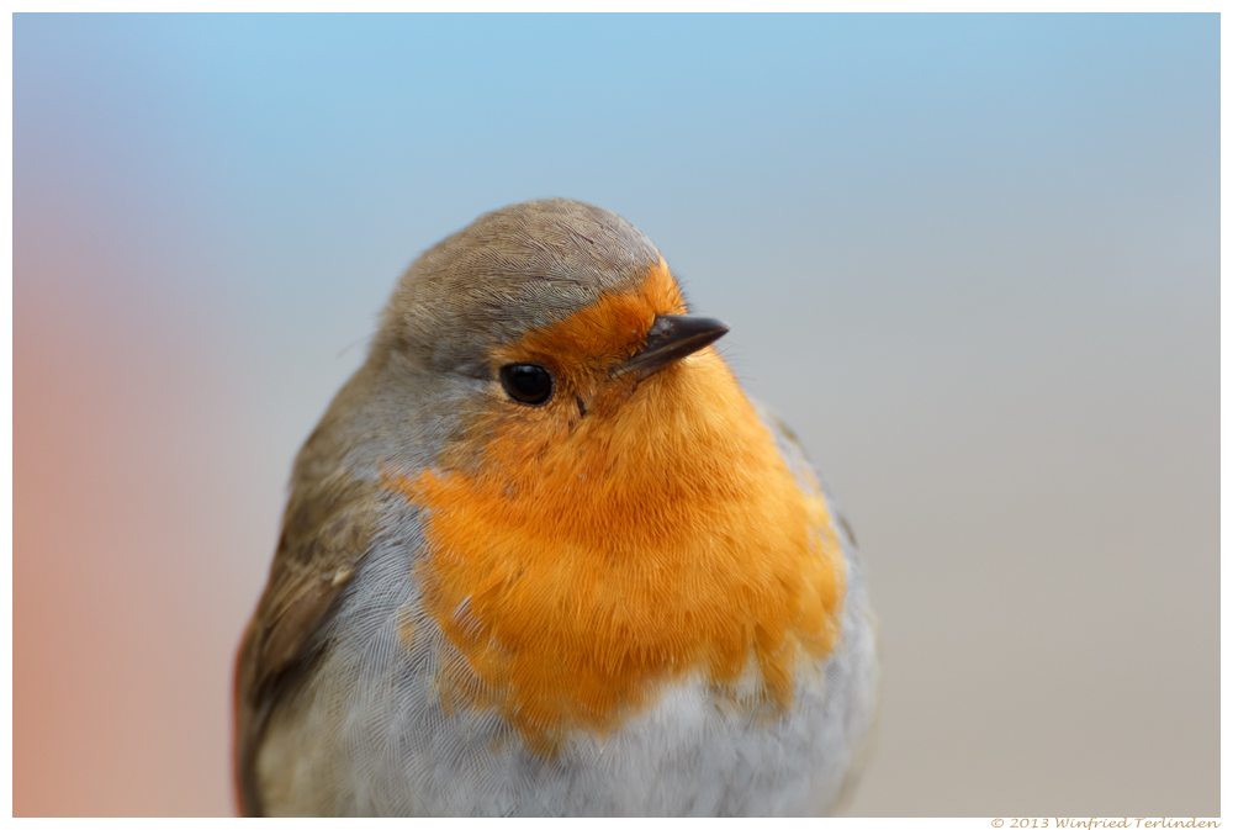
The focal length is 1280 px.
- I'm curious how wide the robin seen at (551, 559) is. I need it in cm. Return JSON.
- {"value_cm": 7}
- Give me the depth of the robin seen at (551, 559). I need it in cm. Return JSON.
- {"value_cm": 13}
